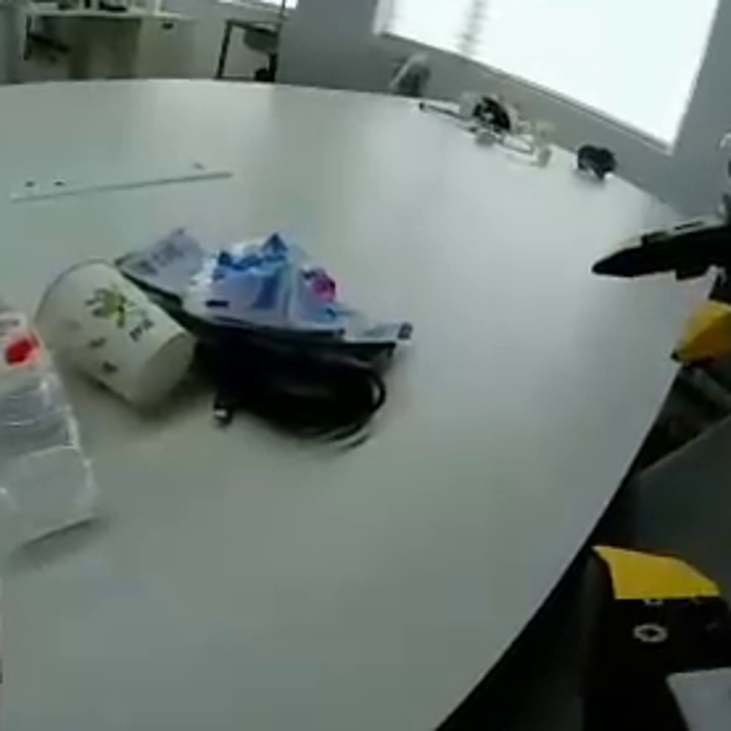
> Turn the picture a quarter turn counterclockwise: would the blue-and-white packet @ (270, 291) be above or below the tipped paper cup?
above
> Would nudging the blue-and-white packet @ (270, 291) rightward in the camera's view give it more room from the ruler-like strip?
yes
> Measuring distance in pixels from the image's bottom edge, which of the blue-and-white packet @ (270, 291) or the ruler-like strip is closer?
the blue-and-white packet
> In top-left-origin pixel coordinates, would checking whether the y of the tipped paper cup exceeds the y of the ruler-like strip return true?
yes
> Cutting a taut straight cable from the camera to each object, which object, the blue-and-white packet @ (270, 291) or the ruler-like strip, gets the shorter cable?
the blue-and-white packet
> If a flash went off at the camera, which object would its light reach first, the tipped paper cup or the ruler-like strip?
the tipped paper cup
